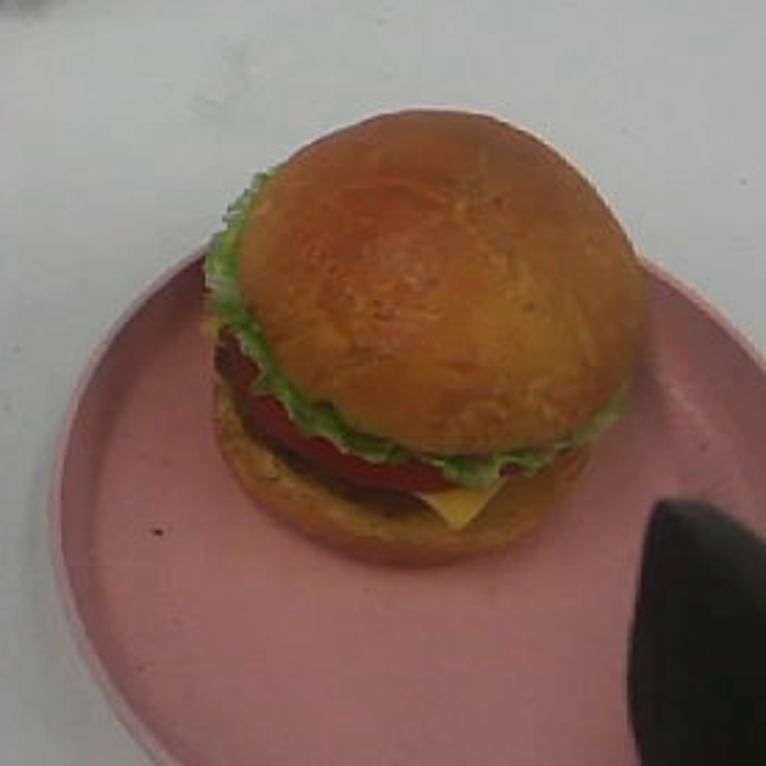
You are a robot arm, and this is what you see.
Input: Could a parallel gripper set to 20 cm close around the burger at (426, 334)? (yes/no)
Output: yes
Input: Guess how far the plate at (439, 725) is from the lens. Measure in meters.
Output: 0.345 m
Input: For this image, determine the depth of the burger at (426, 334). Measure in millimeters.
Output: 331 mm
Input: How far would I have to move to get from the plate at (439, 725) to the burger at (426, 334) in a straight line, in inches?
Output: 3.9 in
